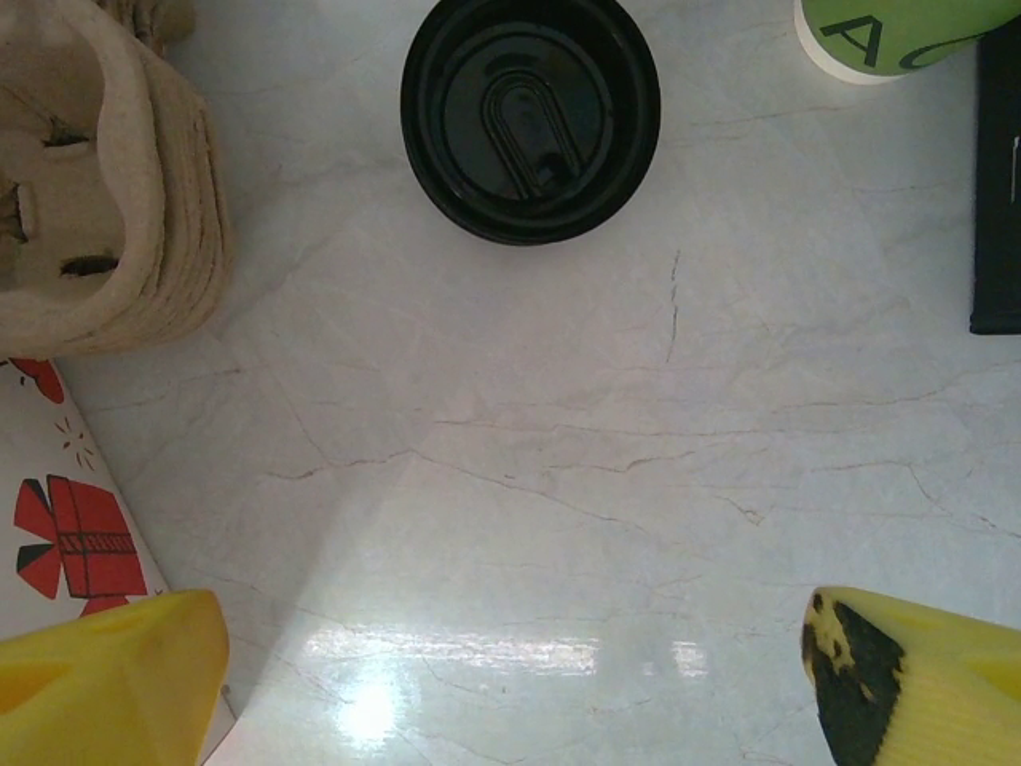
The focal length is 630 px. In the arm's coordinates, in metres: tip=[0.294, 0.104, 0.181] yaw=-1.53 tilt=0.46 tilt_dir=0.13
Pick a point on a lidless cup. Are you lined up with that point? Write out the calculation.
Lidless cup: at (911, 32)
Spot straight below the gripper: (529, 468)
Gap right in the image: about 0.126 m
Gap up in the image: about 0.148 m
Image right, in the arm's axes = (cos(yaw), sin(yaw)) = (cos(-1.53), sin(-1.53)) = (0.041, -0.999)
Image up, in the arm's axes = (-sin(yaw), cos(yaw)) = (0.999, 0.041)
Move = gap right * image right + gap up * image up = 0.126 * (0.041, -0.999) + 0.148 * (0.999, 0.041) = (0.153, -0.120) m
Goal = tip + move = (0.294, 0.104) + (0.153, -0.120) = (0.447, -0.016) m
Length of the move = sqrt(0.153^2 + (-0.120)^2) = 0.194 m
Lined up (within 0.02 m)? 0.194 >= 0.02, so no
